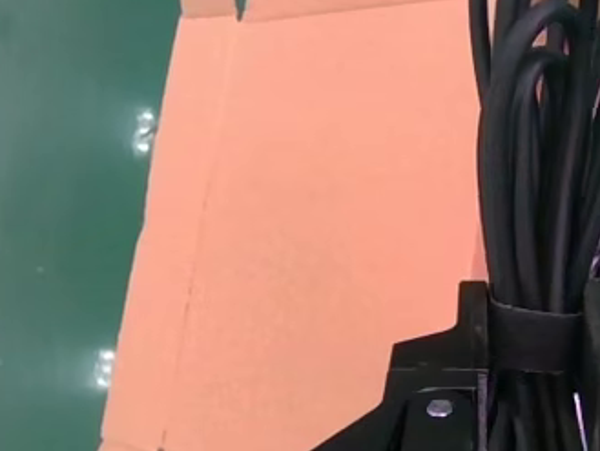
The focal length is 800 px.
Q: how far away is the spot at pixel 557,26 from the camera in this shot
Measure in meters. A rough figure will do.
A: Approximately 0.14 m.
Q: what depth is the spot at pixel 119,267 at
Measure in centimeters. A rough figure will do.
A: 54 cm.
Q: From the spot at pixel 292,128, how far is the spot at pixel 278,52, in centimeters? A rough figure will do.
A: About 5 cm apart.
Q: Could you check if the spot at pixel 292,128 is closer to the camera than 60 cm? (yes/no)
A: yes
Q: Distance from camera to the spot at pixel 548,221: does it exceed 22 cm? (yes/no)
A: no
